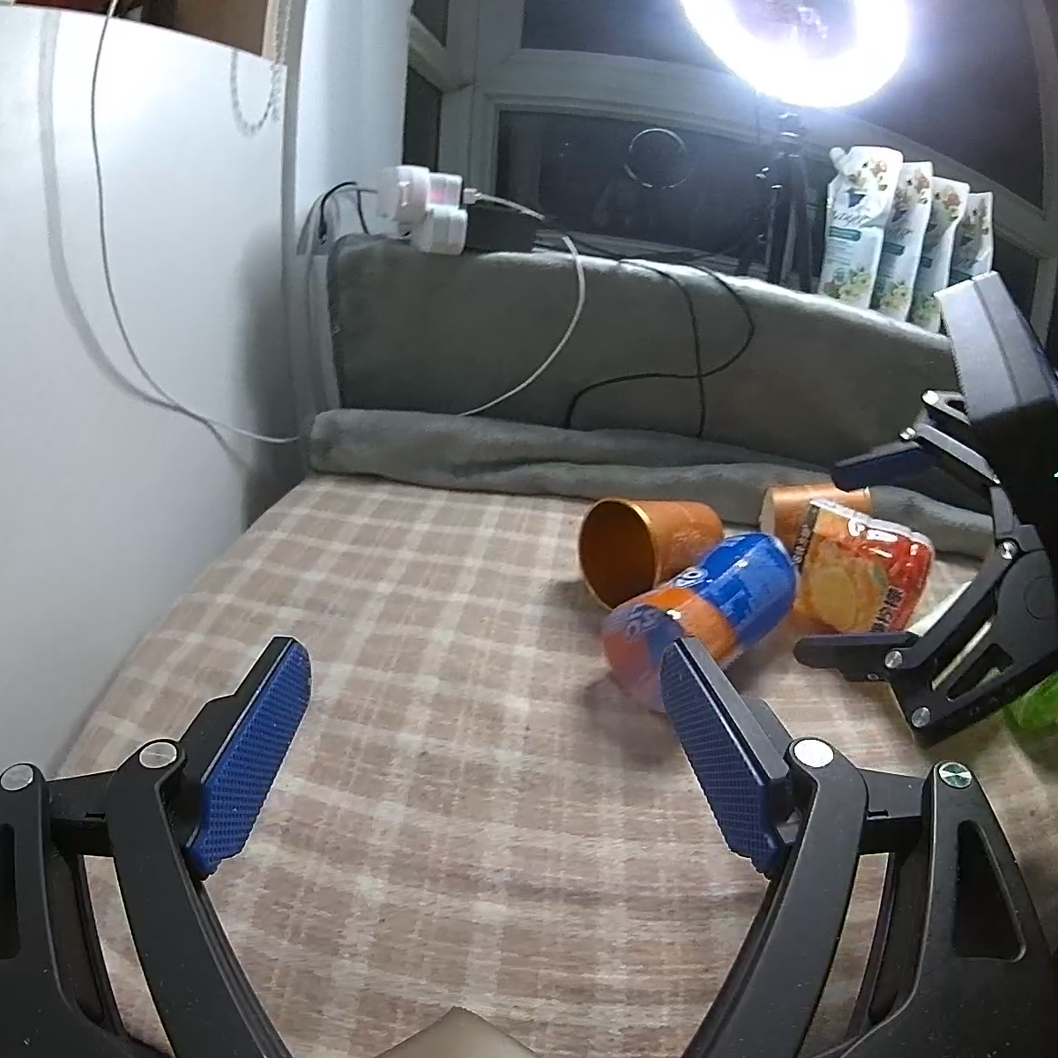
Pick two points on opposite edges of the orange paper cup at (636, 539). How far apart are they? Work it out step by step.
Real size ≈ 9.4 cm
Endpoints: (581, 567), (705, 505)
Size in pixels = √((705 − 581)² + (567 − 505)²) = 139 px
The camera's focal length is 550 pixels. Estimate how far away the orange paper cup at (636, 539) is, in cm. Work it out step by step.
Distance from the camera = focal length × real size / size in pixels = 550 × 9.4 / 139 = 37.2 cm
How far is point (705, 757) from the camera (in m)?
0.086
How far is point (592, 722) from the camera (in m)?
0.258
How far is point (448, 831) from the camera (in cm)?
20.1
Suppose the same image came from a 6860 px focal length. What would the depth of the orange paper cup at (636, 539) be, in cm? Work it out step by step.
Distance from the camera = focal length × real size / size in pixels = 6860 × 9.4 / 139 = 463.9 cm
